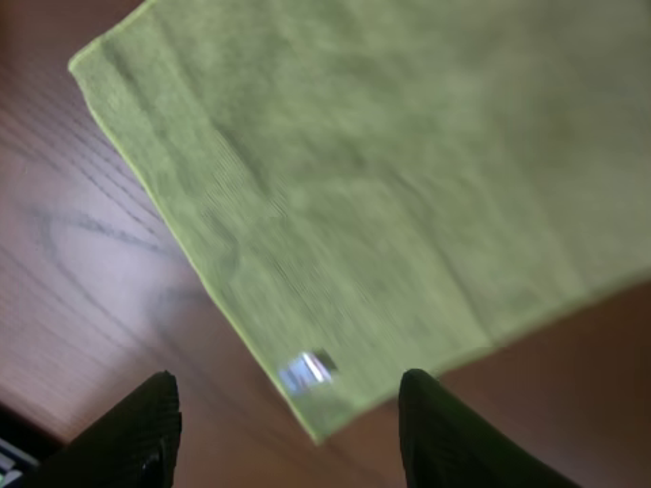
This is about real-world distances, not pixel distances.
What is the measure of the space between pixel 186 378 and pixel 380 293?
0.16 meters

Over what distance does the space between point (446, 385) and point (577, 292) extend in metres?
0.11

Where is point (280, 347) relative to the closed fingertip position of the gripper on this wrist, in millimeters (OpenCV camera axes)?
(-23, 39, 216)

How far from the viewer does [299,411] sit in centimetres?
32.1

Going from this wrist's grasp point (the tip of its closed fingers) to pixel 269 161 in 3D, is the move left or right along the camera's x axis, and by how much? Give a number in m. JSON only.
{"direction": "left", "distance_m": 0.026}

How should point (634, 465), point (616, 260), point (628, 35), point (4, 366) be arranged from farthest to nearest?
point (634, 465), point (4, 366), point (616, 260), point (628, 35)

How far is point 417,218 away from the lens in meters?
0.29

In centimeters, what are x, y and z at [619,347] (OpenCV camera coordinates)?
(19.7, 7.0, 31.4)

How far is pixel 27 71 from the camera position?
254 millimetres

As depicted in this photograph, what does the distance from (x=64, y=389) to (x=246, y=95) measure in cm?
26.6

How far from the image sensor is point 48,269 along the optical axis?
29.5cm

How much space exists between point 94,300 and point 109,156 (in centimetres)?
10.6

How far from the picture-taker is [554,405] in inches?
12.96

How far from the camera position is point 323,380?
0.32 meters

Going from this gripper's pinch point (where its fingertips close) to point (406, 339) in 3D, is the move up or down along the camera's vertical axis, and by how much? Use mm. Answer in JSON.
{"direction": "down", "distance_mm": 32}

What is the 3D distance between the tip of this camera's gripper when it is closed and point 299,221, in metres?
0.20

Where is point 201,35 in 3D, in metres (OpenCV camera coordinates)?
(-0.073, -0.122, 0.250)

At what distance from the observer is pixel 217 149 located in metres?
0.27

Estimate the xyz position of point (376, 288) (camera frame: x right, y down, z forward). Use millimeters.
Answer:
(33, 30, 300)

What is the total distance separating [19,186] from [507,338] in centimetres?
34.7

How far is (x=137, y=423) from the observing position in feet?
0.22

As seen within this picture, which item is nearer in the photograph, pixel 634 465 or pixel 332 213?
pixel 332 213

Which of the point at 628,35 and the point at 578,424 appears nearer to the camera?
the point at 628,35

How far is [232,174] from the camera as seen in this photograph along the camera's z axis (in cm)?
27.6

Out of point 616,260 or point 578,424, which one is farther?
point 578,424

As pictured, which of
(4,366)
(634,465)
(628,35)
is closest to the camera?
(628,35)

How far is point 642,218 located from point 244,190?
24.6 centimetres
